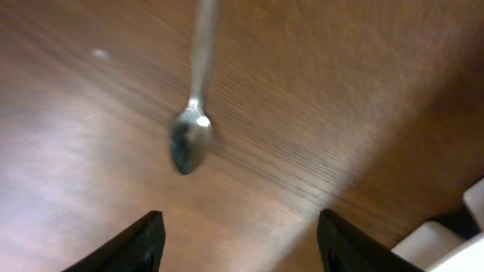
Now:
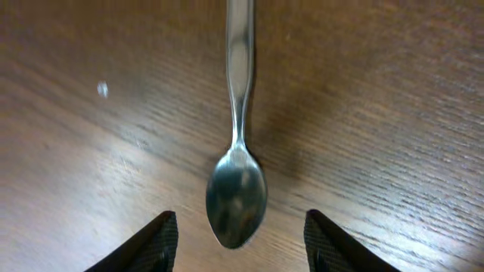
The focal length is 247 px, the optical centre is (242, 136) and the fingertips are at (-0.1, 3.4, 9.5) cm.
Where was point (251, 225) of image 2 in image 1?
[197, 161]
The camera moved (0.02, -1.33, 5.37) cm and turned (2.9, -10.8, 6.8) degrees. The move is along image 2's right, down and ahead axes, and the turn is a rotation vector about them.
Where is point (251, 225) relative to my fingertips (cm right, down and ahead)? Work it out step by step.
Match in image 1: (197, 161)
Lens distortion: small
Without the rotation = (197, 161) rotated by (-2.9, 10.8, -6.8) degrees = (248, 176)
Shift in y = 176 − 225 = -49 px
Pixels from centre = 176 − 136 = 40 px
Depth = (focal length × move down − pixels from centre × move ahead) ÷ shift = (247 × (-1.33) − 40 × 5.37) ÷ (-49) = (-328.51 − 214.8) ÷ (-49) = -543.31 ÷ (-49) = 11.1 cm
Right of the camera = (x − centre x) × depth ÷ focal length = (251 − 242) × 11.1 ÷ 247 = 0.4 cm
Down from the camera = (y − centre y) × depth ÷ focal length = (225 − 136) × 11.1 ÷ 247 = 4.0 cm
Offset = (right, down, depth) − fingertips = (0.4, 4.0, 11.1) − (-0.1, 3.4, 9.5) = (0.5, 0.6, 1.6) cm
Between the fingers? maybe
